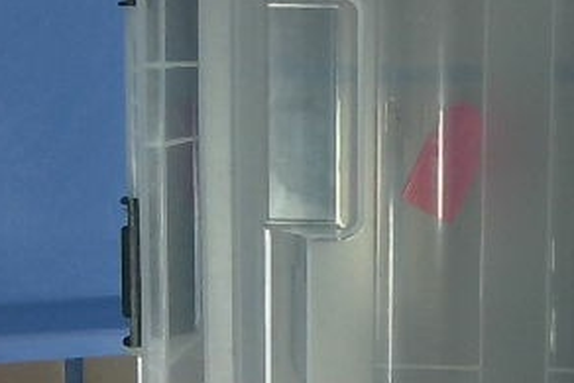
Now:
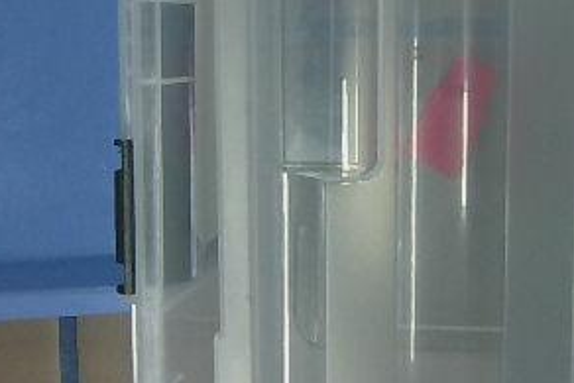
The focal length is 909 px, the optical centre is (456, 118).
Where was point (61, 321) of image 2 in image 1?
[67, 363]
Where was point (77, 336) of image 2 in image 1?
[82, 378]
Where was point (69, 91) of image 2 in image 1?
[75, 137]
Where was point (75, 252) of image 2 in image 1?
[81, 294]
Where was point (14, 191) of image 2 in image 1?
[22, 235]
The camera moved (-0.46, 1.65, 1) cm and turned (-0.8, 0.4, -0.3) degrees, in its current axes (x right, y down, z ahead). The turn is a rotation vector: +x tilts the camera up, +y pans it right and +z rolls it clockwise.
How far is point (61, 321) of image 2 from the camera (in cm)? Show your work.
Same point in image 1: (67, 363)
Lens distortion: small
Corrected for the turn = (67, 363) rotated by (0.8, -0.4, 0.3) degrees = (60, 348)
Disparity in y = 348 - 321 = 27 px
Pixels from centre = 348 - 118 = 230 px
Depth = (focal length · move down - pixels from centre · move ahead) / disparity = (909 · 1.65 - 230 · 1) / 27 = (1499.85 - 230) / 27 = 1269.85 / 27 = 47.0 cm
